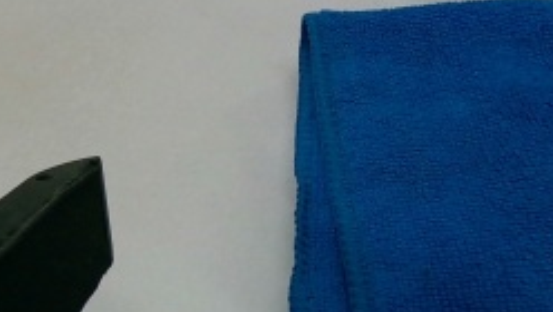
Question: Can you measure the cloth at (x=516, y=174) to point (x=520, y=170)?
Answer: 0.1 in.

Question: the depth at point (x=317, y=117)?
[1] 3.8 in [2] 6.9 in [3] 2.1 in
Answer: [2]

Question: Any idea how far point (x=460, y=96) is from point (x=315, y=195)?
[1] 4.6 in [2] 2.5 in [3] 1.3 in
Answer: [2]

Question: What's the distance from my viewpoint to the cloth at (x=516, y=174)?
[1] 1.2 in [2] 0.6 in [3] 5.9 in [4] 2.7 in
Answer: [3]

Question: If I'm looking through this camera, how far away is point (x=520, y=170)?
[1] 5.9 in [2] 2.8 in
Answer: [1]

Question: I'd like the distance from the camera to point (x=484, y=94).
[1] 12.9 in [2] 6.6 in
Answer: [2]

